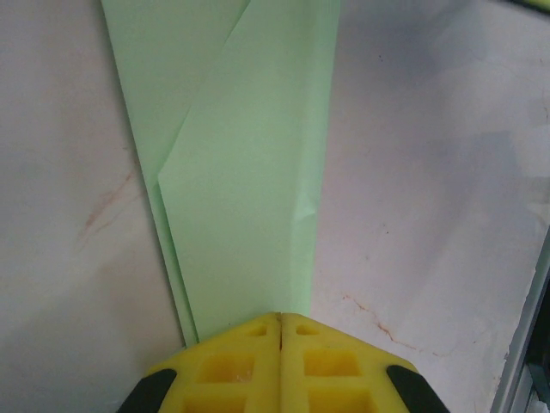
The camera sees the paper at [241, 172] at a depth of 9 cm.
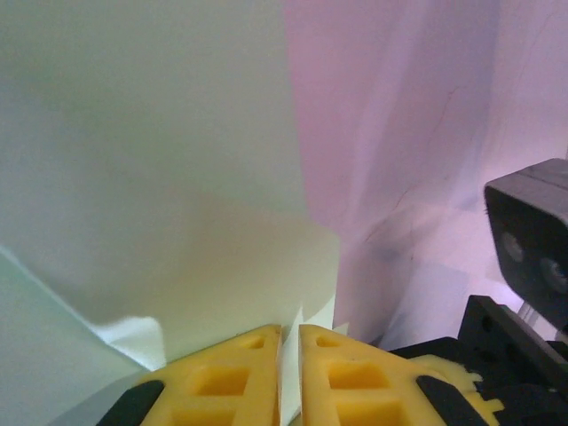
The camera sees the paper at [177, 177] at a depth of 7 cm.
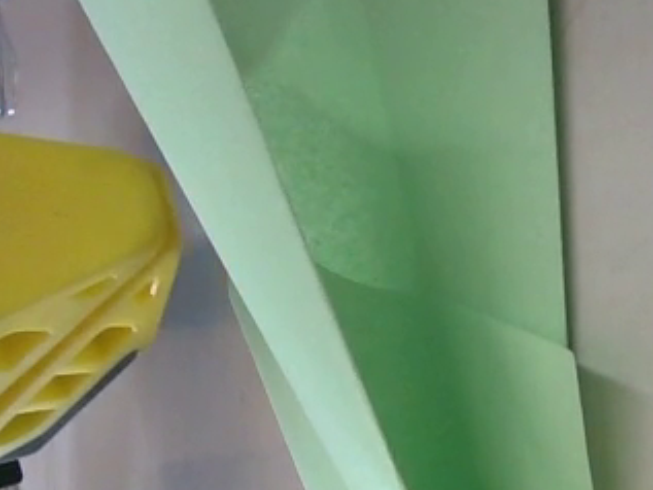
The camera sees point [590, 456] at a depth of 8 cm.
